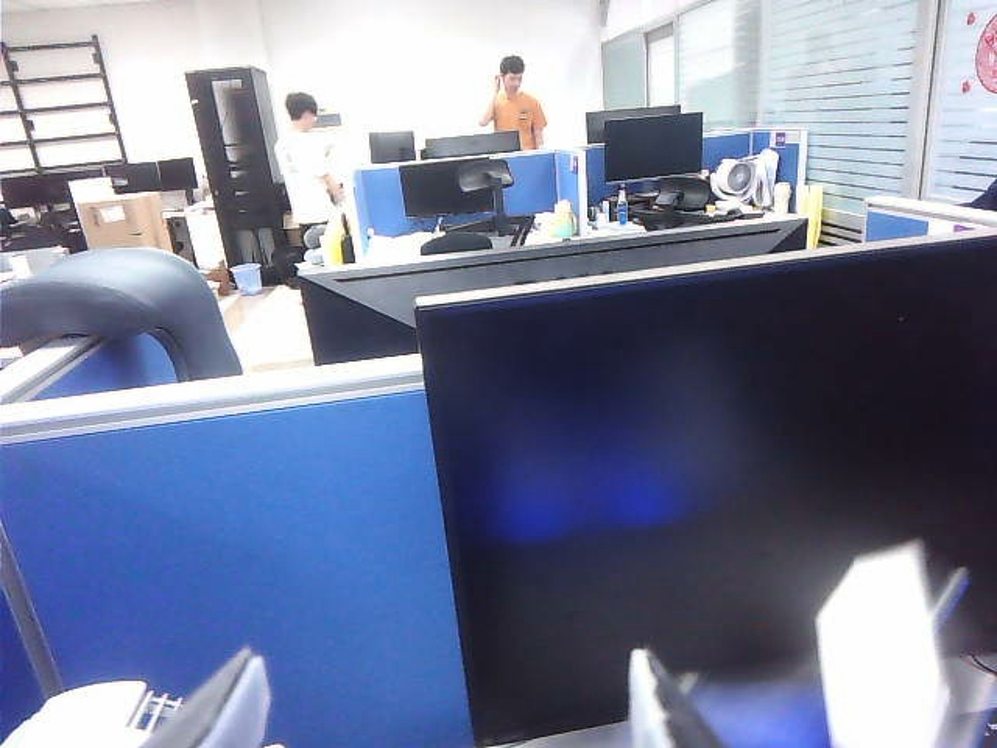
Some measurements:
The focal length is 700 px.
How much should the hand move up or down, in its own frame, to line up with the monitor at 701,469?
8.8 inches down.
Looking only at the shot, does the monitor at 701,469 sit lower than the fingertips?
Nope.
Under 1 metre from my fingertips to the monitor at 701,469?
Yep.
